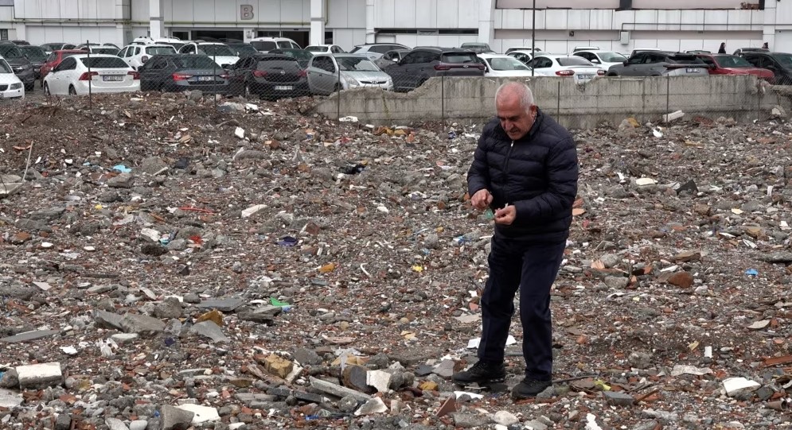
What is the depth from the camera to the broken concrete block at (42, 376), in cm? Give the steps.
Edge pixels: (17, 378), (62, 372)
True span across the view ≈ 27.0 cm
Apparent span = √((62 − 17)² + (378 − 372)²) = 45 px
Focal length ≈ 960 px
Distance = focal length × true span / apparent span = 960 × 27.0 / 45 = 576.0 cm
